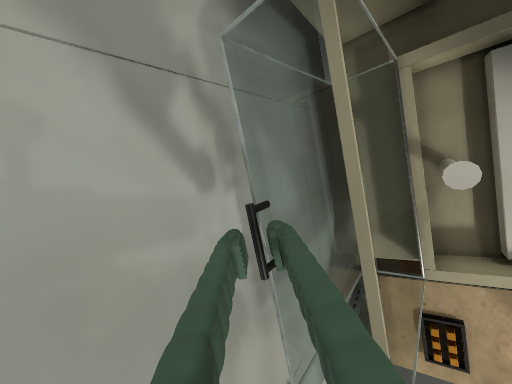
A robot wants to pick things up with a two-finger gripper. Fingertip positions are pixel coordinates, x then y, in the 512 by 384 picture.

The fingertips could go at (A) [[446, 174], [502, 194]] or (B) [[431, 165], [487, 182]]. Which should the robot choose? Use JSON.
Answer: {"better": "B", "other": "finger_hits_object"}

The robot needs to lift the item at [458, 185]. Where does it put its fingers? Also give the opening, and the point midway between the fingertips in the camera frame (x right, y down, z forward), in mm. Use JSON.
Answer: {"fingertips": [[439, 186], [479, 158]], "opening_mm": 68, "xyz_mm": [351, -33, 376]}

